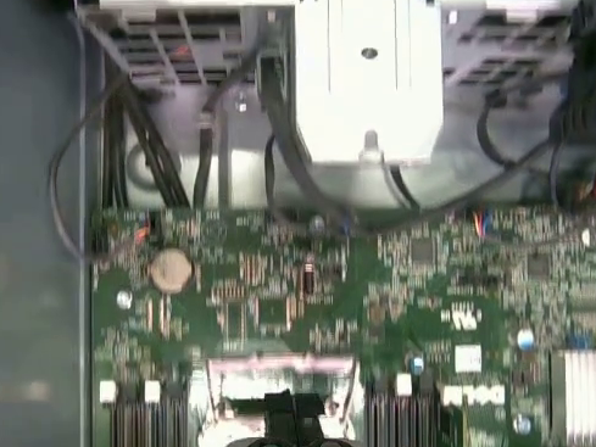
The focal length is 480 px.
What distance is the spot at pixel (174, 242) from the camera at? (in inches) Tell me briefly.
9.3 inches, roughly.
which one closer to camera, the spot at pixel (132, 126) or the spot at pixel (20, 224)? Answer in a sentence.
That would be the spot at pixel (20, 224).
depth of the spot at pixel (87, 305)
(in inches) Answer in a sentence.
It's about 9.0 inches away.
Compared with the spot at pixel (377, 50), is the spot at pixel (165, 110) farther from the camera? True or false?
true
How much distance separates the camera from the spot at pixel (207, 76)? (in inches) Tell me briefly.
Around 9.1 inches.
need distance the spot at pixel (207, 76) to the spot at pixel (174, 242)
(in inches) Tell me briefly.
Roughly 3.3 inches in a straight line.
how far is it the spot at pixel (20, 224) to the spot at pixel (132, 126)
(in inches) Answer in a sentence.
My estimate is 3.7 inches.
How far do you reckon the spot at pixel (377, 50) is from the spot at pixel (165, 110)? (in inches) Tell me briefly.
Estimated: 5.3 inches.
